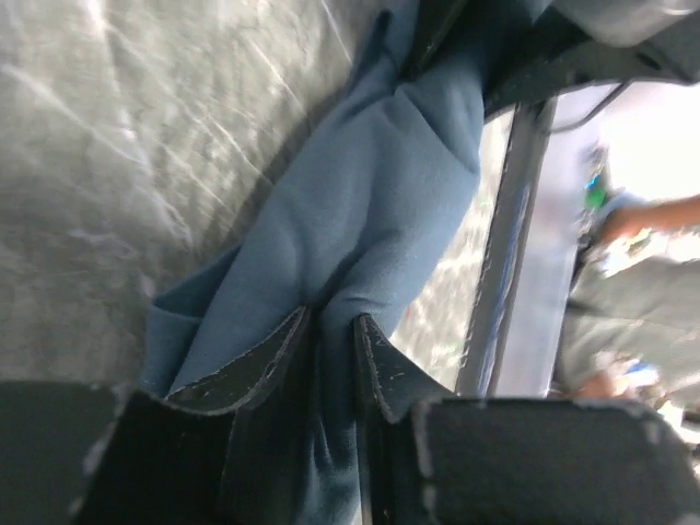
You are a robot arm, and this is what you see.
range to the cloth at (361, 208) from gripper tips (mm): 42
